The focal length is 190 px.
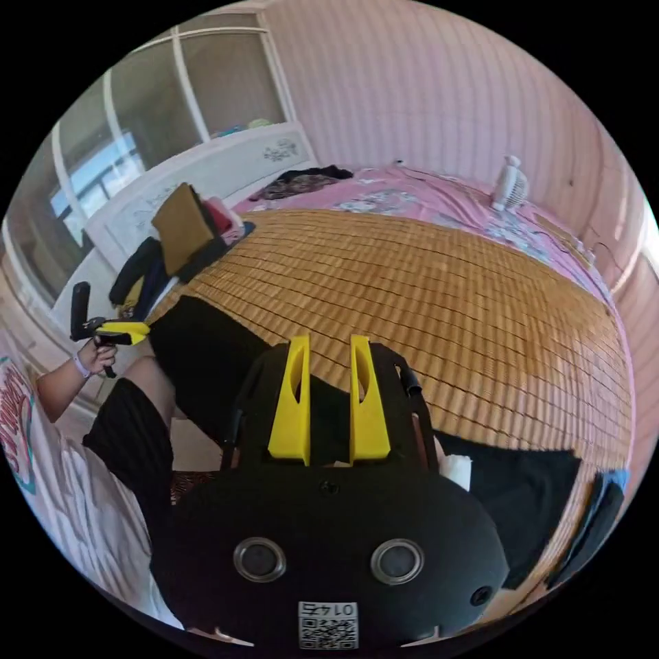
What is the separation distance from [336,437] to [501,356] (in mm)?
351

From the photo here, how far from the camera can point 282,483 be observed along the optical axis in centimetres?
4.4

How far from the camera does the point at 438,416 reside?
0.273 meters

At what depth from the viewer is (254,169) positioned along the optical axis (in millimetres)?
976

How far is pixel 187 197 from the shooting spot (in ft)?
1.552

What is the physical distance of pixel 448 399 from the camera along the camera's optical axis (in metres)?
0.281

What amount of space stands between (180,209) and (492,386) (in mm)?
1032

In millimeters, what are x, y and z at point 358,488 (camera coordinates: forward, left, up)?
(43, -8, -42)

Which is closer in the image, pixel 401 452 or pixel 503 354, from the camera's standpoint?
pixel 401 452

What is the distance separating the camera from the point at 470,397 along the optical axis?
0.893ft

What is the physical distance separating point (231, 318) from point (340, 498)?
0.526m

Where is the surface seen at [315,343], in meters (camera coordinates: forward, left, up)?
(0.398, 0.032, -0.016)

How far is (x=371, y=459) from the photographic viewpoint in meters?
0.057

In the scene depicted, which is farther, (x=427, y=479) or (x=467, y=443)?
(x=467, y=443)

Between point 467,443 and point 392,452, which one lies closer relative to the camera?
point 392,452

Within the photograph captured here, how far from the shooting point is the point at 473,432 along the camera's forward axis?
241 mm

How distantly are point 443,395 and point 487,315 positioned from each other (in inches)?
9.09

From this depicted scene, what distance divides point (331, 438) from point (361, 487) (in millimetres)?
254

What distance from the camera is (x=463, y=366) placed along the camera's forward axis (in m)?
0.302

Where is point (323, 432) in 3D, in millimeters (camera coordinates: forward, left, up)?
(277, 11, -149)

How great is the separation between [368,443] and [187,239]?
78.9 centimetres
